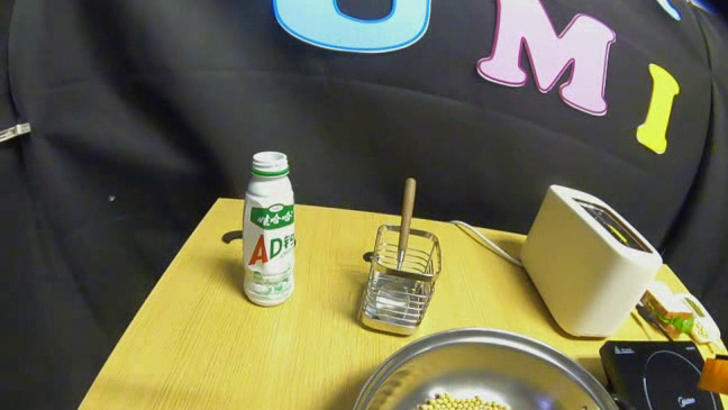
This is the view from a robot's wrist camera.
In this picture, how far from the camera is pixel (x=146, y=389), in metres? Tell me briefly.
The estimated depth of pixel (x=146, y=389) from the camera is 0.251 metres.

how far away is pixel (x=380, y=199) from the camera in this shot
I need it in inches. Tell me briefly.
The camera sees pixel (x=380, y=199) at a depth of 28.9 inches.

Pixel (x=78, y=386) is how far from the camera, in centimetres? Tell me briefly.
The depth of pixel (x=78, y=386) is 54.0 centimetres.

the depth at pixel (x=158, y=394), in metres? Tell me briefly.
The depth of pixel (x=158, y=394) is 0.250 metres.

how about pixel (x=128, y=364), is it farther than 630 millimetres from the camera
no

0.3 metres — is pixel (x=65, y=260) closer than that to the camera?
no

